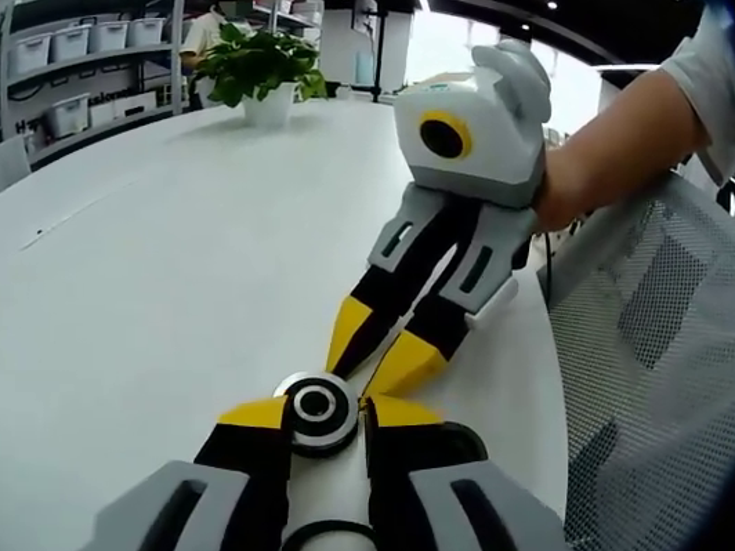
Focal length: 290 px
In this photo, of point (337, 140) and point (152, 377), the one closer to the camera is point (152, 377).
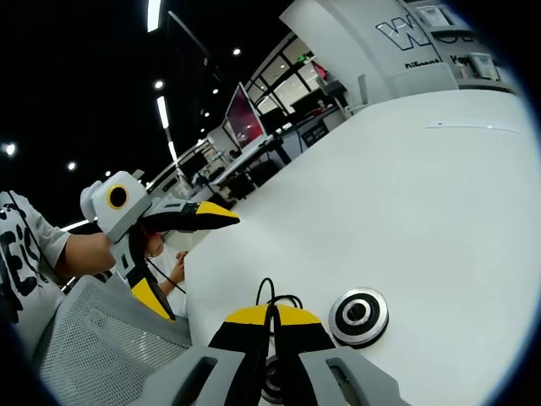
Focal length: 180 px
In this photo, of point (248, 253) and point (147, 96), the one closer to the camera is point (248, 253).
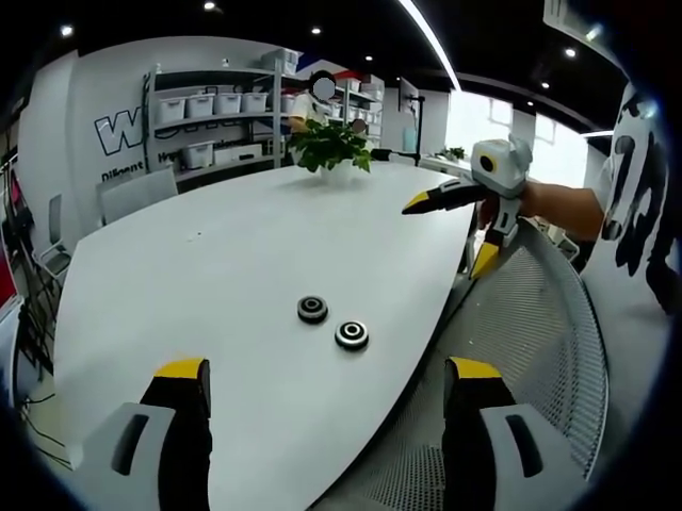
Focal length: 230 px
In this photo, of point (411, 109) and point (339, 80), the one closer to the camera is point (411, 109).
